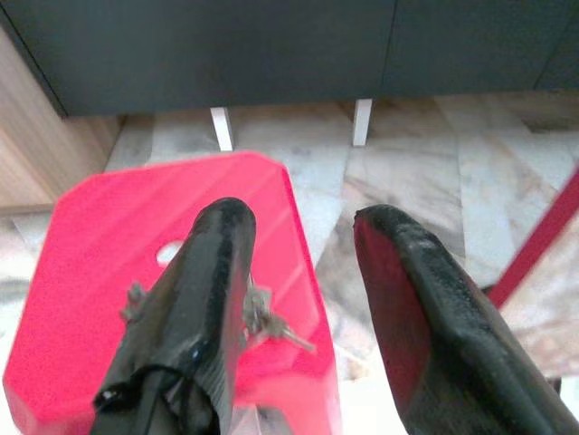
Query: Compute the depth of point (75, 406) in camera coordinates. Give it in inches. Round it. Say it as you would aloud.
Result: Ten inches
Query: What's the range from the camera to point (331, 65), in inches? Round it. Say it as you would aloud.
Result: Thirty-two inches
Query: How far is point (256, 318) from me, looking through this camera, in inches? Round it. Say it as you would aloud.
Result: Eleven inches
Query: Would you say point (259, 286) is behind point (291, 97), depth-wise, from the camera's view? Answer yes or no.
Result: No
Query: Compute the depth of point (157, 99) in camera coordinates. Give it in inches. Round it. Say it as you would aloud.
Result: Thirty-four inches
